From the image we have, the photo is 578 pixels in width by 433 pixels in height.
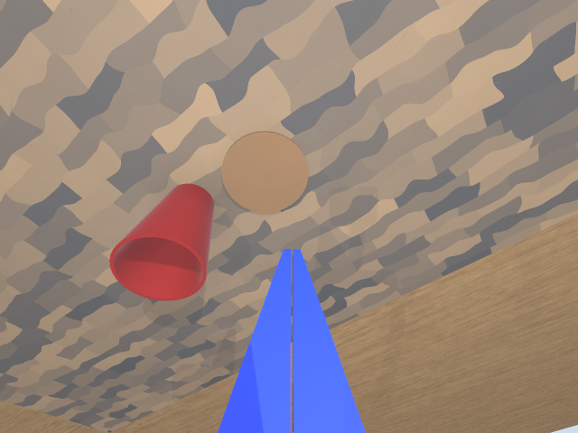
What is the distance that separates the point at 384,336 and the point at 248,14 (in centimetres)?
177.1

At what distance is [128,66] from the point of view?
22.3cm

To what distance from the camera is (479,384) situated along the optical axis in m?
2.069

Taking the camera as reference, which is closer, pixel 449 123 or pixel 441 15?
pixel 441 15

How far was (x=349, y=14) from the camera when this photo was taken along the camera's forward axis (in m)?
0.216

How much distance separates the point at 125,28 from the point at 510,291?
194.5 centimetres

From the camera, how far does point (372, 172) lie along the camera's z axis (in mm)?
295

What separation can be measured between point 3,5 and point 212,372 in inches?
21.54

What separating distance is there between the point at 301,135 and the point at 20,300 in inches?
17.32

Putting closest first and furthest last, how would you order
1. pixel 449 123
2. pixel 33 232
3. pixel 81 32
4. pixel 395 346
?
pixel 81 32
pixel 449 123
pixel 33 232
pixel 395 346

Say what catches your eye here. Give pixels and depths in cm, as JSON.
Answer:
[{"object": "coaster", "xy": [265, 171], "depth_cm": 28.0}, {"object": "cup", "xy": [165, 258], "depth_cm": 25.7}]

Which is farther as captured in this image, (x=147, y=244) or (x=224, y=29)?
(x=147, y=244)

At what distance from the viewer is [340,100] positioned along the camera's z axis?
251 millimetres

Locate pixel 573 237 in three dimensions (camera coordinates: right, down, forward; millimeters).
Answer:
(1385, 103, 1269)

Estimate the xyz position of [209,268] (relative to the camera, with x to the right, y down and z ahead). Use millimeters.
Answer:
(-108, 70, 353)

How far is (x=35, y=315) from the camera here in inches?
14.77

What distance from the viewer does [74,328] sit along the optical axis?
39.7cm

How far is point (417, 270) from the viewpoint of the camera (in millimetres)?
387
